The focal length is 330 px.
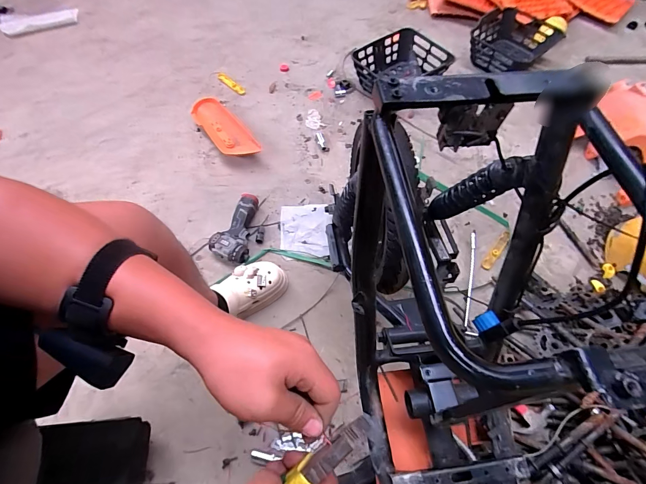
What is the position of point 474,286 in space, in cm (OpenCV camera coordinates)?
(42.4, 12.5, 91.2)

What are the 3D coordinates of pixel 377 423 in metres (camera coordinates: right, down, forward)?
(0.083, 0.275, 0.492)

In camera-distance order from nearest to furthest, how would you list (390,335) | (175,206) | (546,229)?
(546,229)
(390,335)
(175,206)

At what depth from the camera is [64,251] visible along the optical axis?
26.0 centimetres

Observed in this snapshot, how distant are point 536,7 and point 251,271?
1.964 metres

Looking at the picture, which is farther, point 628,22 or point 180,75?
point 628,22

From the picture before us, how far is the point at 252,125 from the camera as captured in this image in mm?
1184

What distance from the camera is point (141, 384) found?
0.790m

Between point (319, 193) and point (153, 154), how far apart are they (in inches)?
22.85

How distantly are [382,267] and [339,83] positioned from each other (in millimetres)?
985

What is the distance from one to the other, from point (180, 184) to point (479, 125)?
3.162ft

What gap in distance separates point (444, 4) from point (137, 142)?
164.8 cm

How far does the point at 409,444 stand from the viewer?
53.2 centimetres

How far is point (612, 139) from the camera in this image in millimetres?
300

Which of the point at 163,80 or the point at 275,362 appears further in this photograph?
the point at 163,80

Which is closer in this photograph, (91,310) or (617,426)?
(91,310)

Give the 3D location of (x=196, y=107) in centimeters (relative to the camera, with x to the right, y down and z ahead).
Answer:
(-45.2, -48.3, 116.7)

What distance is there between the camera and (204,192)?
1.045 m

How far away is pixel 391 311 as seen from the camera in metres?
0.574

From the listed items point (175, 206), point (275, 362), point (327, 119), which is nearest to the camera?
point (275, 362)

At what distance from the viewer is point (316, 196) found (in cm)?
105.8

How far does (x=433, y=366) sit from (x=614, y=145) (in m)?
0.353

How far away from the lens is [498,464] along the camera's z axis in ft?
1.481
